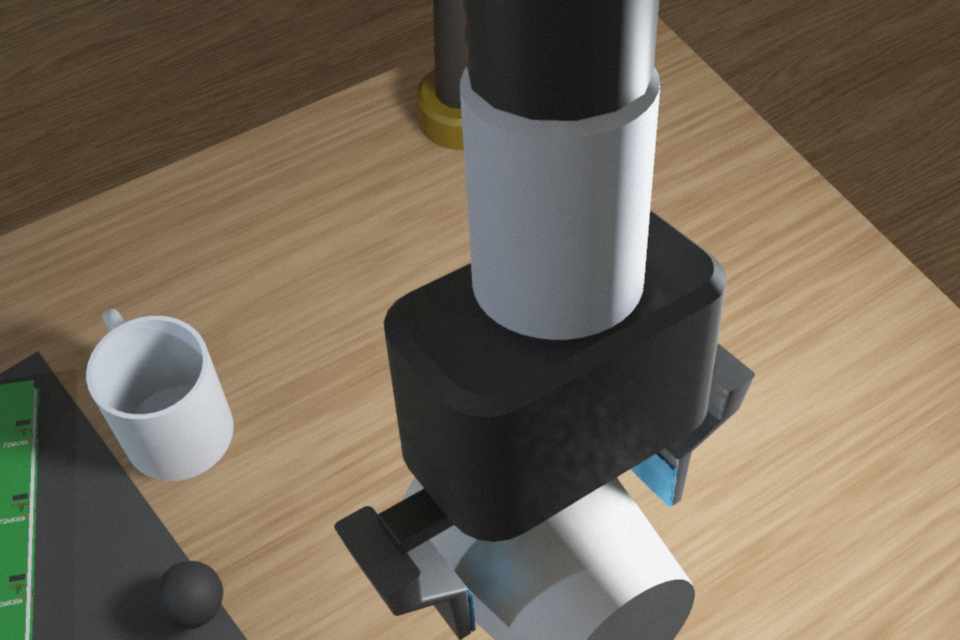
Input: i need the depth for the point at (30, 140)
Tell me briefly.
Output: Close to 203.7 centimetres.
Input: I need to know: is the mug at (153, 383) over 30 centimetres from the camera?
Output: yes
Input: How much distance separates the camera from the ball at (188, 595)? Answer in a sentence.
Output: That's 62.7 centimetres.
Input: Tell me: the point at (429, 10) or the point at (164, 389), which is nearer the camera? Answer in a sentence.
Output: The nearer one is the point at (164, 389).
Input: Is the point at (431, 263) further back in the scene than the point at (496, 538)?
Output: yes
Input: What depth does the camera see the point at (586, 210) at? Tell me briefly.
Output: 23.8 centimetres or so.
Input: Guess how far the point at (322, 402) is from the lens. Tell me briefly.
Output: Somewhere near 74.1 centimetres.
